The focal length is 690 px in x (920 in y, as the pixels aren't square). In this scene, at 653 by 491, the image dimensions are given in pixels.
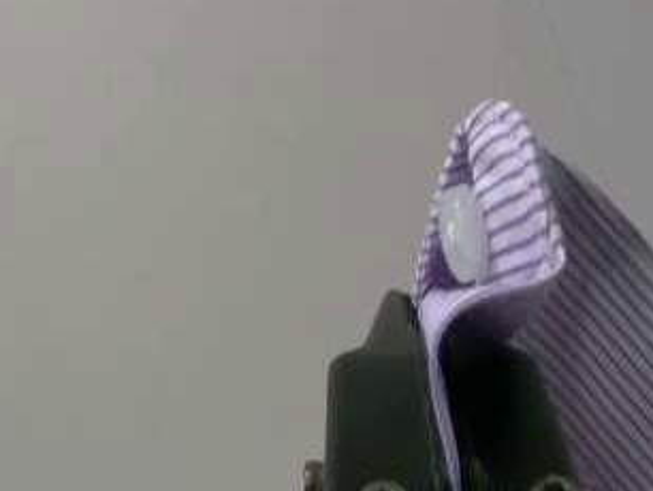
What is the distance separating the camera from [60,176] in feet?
2.499

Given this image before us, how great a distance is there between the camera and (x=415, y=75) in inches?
26.89

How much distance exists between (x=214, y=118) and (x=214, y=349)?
17.8cm

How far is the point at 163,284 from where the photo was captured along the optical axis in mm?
735

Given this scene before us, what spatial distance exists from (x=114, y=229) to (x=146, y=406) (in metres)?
0.145

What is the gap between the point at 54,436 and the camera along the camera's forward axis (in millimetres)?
768

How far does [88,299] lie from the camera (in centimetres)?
75.5

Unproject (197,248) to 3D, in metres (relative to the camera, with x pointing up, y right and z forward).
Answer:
(-0.004, -0.133, 0.727)

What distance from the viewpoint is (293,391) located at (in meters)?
0.707

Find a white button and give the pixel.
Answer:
[464, 238]

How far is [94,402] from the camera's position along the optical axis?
755 millimetres

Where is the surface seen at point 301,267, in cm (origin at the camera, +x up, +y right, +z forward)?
(-1.8, -2.4, 70.4)

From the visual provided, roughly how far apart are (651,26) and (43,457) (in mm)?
710

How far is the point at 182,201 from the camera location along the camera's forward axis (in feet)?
2.399
